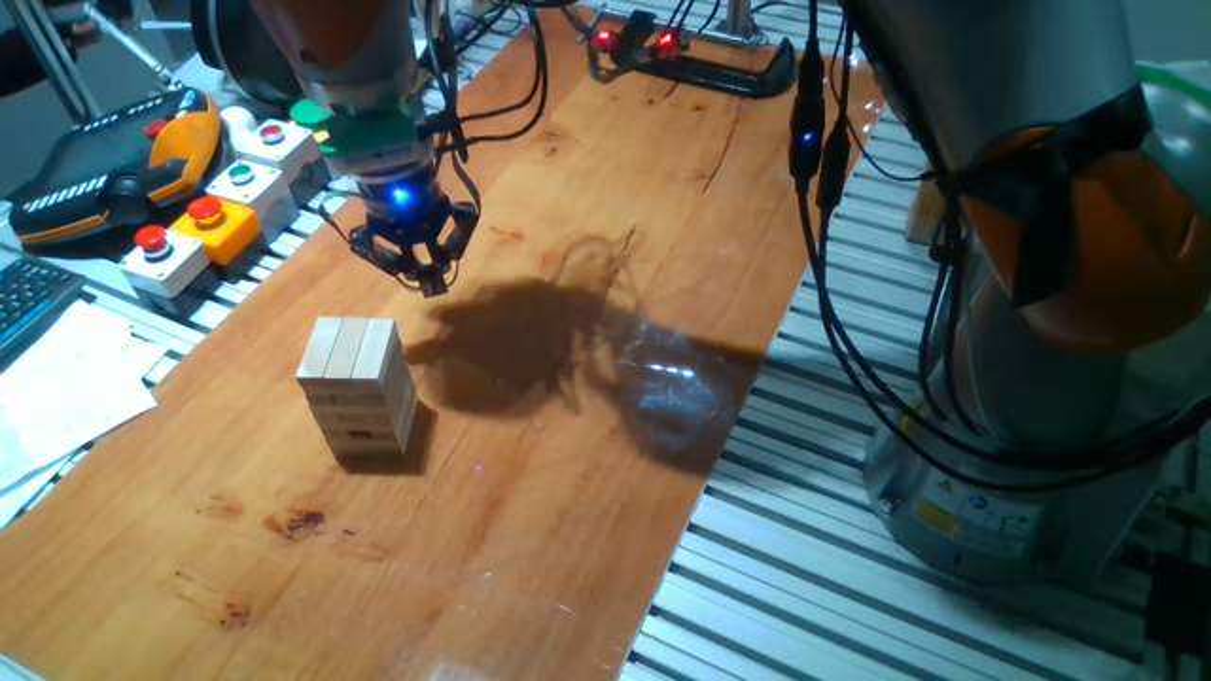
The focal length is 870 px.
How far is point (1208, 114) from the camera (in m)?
0.544
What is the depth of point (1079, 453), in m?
0.658
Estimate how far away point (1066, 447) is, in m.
0.655
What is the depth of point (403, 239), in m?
0.873
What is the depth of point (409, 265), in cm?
90.6
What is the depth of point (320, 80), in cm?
71.0
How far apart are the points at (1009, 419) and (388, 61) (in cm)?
56.7
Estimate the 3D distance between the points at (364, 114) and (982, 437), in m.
0.570
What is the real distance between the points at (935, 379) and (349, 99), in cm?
53.4
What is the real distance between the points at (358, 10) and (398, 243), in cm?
26.1
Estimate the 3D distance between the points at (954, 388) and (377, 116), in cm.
53.5
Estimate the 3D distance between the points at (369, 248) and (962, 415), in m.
0.575
